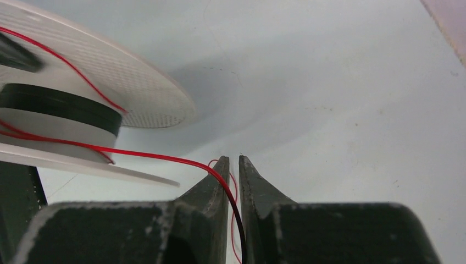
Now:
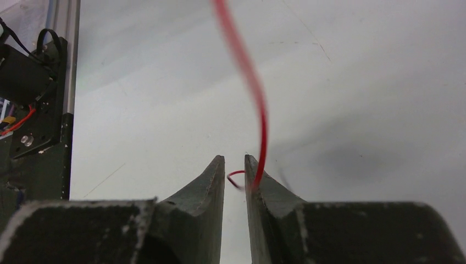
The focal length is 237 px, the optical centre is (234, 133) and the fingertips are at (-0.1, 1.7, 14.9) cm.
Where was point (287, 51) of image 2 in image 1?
[215, 76]
